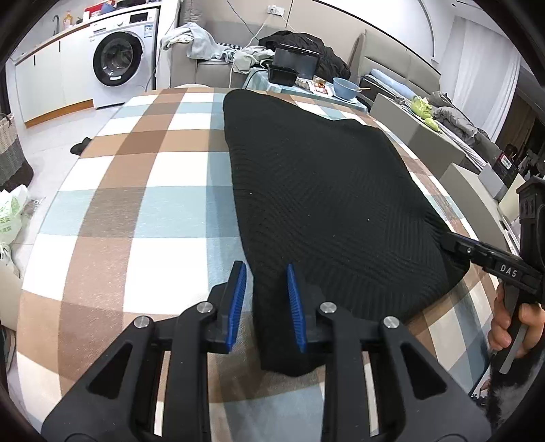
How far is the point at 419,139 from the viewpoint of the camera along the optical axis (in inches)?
25.32

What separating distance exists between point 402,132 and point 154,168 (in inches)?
35.99

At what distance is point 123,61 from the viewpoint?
106.3 centimetres

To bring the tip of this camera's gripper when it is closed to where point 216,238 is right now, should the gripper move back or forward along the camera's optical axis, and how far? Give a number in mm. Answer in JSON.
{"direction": "forward", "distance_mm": 44}

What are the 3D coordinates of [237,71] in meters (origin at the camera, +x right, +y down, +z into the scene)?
(-0.202, -1.018, 1.241)

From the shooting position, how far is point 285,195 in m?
0.176

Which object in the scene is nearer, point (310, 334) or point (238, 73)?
point (310, 334)

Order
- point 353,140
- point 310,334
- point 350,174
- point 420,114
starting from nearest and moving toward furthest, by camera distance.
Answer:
point 310,334 < point 350,174 < point 353,140 < point 420,114

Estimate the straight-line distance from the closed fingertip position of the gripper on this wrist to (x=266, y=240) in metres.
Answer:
0.022

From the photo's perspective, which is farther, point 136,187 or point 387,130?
point 387,130

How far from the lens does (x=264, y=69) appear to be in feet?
3.679

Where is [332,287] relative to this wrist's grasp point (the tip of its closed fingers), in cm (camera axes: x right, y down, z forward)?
(4.7, 1.7, 0.5)

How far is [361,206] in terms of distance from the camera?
19.5cm

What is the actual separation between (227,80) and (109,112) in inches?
40.35

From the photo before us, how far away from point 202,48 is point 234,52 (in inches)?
9.63

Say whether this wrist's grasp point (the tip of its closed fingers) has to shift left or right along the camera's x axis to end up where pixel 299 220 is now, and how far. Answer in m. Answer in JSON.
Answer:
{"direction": "right", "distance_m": 0.027}

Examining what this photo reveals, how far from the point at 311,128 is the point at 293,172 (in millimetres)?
121

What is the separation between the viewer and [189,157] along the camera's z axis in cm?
24.0

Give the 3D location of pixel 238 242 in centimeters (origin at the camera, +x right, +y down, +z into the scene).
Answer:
(-2.3, 2.5, 17.6)

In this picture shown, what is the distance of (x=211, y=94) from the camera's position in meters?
0.409

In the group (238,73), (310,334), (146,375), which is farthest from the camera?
(238,73)

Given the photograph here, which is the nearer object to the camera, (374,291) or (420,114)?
(374,291)

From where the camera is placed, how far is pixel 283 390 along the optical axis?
103 mm

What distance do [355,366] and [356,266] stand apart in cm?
11.1

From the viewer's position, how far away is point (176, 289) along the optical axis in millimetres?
137

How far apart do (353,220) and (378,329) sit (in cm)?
12.8

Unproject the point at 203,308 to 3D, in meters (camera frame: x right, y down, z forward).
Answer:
(-0.025, 0.038, 0.075)
